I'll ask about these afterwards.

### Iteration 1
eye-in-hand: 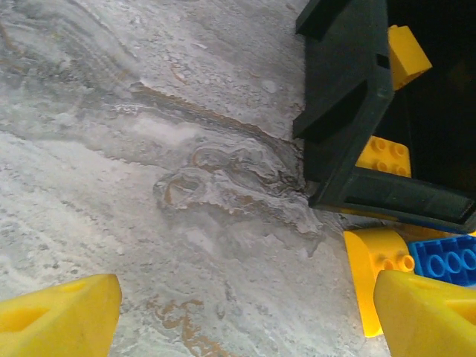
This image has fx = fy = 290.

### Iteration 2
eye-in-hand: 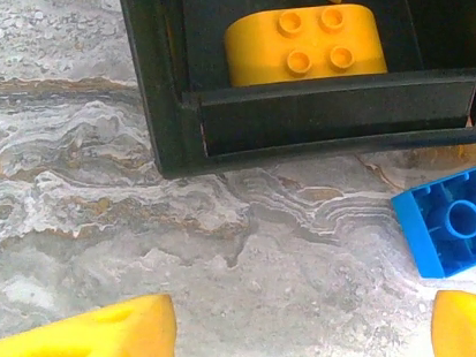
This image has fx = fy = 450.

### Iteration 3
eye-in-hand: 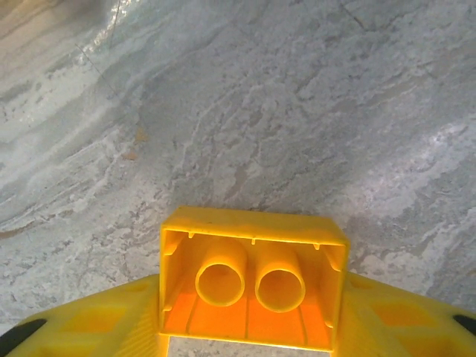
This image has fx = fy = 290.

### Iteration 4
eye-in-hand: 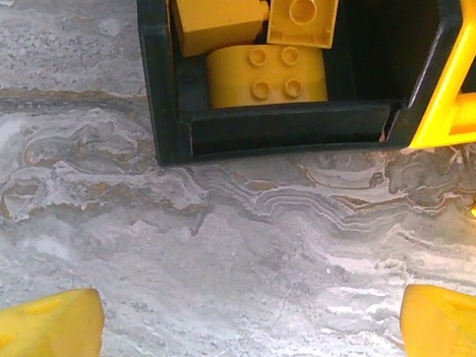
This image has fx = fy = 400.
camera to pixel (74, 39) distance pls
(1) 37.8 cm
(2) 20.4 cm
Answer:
(2) 20.4 cm
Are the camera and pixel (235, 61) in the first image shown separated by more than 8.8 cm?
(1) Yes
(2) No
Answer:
(1) Yes
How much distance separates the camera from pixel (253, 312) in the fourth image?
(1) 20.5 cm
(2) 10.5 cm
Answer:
(1) 20.5 cm
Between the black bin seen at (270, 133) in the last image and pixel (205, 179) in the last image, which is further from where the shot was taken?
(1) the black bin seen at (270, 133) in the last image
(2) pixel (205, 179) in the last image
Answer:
(2) pixel (205, 179) in the last image
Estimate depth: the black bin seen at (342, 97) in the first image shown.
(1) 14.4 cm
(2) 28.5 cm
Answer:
(1) 14.4 cm
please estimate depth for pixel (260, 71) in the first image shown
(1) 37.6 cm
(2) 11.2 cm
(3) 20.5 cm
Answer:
(3) 20.5 cm
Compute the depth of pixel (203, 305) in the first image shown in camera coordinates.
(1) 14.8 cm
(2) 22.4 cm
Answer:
(1) 14.8 cm
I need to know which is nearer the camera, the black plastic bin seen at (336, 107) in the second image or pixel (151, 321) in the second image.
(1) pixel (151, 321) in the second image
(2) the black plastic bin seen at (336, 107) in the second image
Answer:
(1) pixel (151, 321) in the second image
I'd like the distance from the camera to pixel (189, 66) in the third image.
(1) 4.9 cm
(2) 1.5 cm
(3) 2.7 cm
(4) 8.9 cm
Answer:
(4) 8.9 cm
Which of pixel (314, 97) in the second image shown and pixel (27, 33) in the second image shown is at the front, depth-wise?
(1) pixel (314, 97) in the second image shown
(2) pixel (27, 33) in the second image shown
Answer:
(1) pixel (314, 97) in the second image shown
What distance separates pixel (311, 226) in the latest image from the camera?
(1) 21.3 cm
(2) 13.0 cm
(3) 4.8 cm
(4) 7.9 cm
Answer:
(1) 21.3 cm
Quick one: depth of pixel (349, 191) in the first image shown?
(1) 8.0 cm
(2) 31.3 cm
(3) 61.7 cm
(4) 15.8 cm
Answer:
(4) 15.8 cm
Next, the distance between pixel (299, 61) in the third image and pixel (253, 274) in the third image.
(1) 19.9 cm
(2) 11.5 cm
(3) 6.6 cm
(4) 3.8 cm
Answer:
(3) 6.6 cm
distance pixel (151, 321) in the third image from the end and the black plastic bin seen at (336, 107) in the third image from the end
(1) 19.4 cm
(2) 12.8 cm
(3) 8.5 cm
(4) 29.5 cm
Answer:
(3) 8.5 cm
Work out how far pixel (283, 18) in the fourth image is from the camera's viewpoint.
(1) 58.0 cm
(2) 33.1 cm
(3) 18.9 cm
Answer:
(3) 18.9 cm
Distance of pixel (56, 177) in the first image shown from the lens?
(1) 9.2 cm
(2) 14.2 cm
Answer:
(2) 14.2 cm
